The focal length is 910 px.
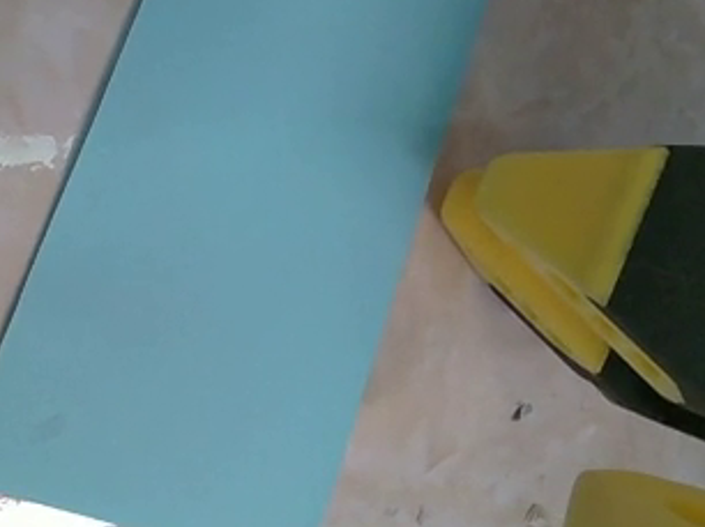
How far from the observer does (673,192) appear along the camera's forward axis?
0.609ft

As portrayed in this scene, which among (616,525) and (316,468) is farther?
(316,468)

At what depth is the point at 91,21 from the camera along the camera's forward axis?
0.561 feet

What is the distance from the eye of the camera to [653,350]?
0.185 m

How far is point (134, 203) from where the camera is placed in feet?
0.610

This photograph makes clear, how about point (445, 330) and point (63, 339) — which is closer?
point (63, 339)

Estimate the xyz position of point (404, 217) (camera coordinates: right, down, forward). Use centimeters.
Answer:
(1.3, -1.3, 25.3)

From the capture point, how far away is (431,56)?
0.251m

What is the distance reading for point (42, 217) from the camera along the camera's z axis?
6.70 inches

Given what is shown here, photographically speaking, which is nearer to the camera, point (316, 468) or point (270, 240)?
point (270, 240)

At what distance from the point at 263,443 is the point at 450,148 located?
99mm

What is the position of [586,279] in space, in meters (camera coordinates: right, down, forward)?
(0.044, 0.003, 0.186)

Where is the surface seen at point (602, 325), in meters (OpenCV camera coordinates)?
(0.049, 0.012, 0.195)

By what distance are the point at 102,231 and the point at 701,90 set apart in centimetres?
27.9

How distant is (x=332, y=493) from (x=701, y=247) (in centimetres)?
11.4

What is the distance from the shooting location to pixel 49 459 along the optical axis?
0.180 m

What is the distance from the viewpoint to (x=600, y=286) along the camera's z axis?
186 mm

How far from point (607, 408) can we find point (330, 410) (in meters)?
0.149

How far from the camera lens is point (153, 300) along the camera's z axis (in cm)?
19.3

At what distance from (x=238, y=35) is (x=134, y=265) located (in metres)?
0.057

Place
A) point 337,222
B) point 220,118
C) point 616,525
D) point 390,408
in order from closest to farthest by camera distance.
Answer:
point 616,525, point 220,118, point 337,222, point 390,408

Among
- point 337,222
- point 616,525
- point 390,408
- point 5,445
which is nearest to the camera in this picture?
point 616,525

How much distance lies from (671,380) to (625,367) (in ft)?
0.170
